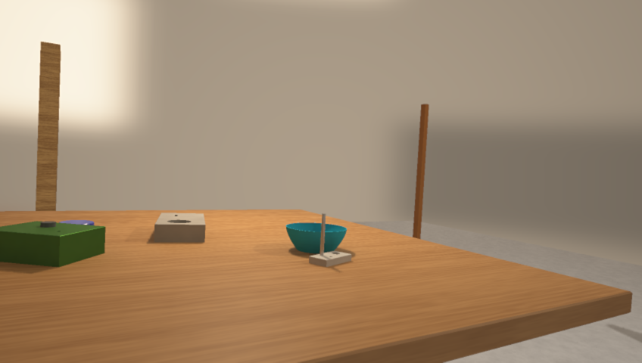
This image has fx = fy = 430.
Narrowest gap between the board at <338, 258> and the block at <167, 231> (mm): 218
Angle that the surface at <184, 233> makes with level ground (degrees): 90
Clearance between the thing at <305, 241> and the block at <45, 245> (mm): 275
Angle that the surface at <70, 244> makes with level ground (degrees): 90
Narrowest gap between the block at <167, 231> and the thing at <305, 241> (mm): 142
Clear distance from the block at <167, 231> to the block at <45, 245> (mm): 104
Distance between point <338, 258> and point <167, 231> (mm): 304
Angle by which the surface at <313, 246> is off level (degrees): 57
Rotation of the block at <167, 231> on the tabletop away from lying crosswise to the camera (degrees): 73
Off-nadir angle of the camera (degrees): 88
